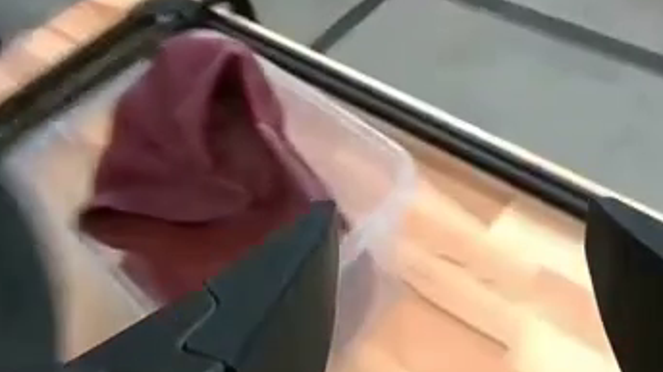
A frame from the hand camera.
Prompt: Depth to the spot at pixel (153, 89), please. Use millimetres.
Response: 465 millimetres

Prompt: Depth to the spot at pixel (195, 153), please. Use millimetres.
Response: 459 millimetres

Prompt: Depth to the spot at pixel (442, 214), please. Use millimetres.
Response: 550 millimetres

